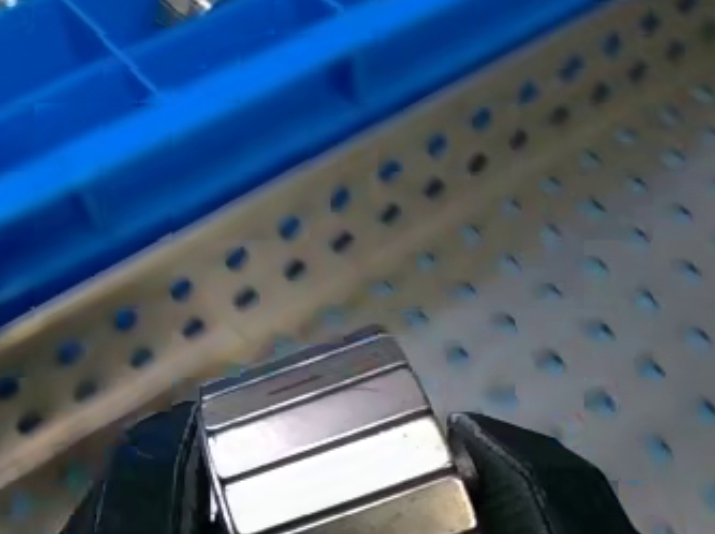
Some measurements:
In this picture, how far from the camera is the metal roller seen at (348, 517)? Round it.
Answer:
8 cm
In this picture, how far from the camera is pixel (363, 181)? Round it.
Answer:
22 cm
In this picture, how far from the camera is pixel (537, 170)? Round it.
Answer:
26 cm
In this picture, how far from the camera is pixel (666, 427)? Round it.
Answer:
20 cm
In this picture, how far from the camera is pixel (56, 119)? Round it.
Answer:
23 cm
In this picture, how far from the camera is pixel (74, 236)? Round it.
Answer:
18 cm
